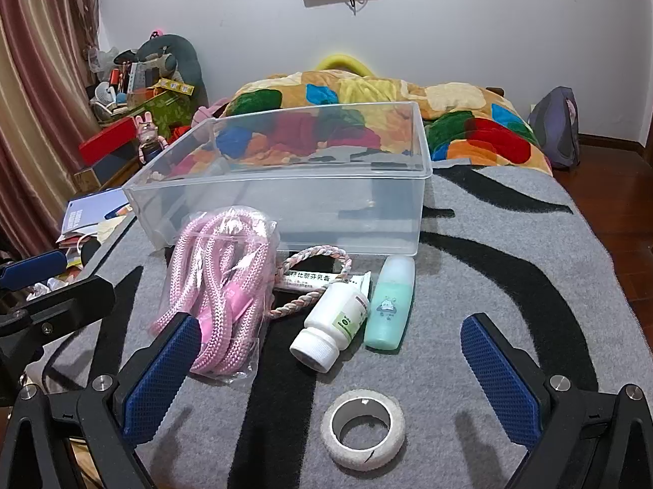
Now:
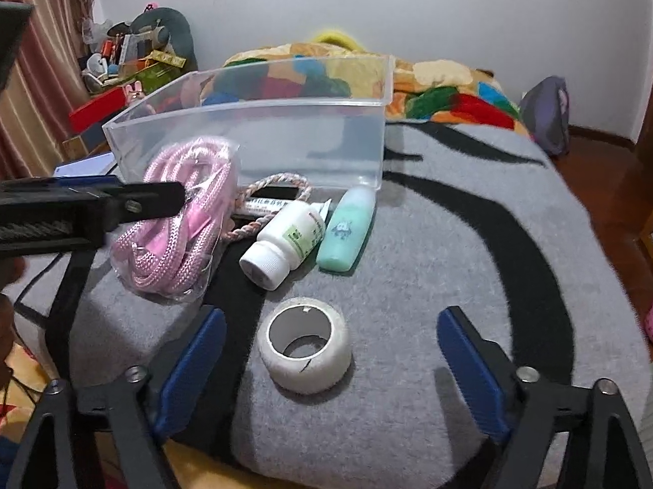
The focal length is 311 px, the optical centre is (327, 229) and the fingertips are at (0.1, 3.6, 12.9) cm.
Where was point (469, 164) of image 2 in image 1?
[499, 217]
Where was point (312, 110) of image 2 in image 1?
[348, 179]
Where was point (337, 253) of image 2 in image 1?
[383, 333]
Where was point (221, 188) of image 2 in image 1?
[261, 269]
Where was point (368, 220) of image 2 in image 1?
[410, 294]
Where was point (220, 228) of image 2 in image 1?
[263, 309]
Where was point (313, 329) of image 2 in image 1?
[367, 412]
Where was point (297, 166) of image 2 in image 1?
[330, 227]
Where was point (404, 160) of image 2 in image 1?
[436, 217]
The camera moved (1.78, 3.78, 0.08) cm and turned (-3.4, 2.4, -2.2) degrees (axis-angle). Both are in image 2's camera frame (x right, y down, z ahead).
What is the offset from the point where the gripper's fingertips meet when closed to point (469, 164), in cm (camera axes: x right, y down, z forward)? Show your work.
Same point in image 1: (499, 217)
Lens distortion: too large to triangulate
Depth by eye ≈ 24.7 cm
Right of the camera ≈ 12.3 cm
Down from the camera ≈ -5.7 cm
From the fingertips = (right, down, depth) - fingertips = (12.3, -5.7, 24.7) - (0.1, 3.6, 12.9) = (12.2, -9.3, 11.8) cm
Between the fingers? no
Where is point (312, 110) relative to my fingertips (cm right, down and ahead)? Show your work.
Same point in image 1: (348, 179)
Lens distortion: too large to triangulate
Depth by eye ≈ 19.3 cm
Right of the camera ≈ -1.0 cm
Down from the camera ≈ -7.8 cm
From the fingertips = (right, down, depth) - fingertips = (-1.0, -7.8, 19.3) - (0.1, 3.6, 12.9) = (-1.1, -11.4, 6.4) cm
Between the fingers? no
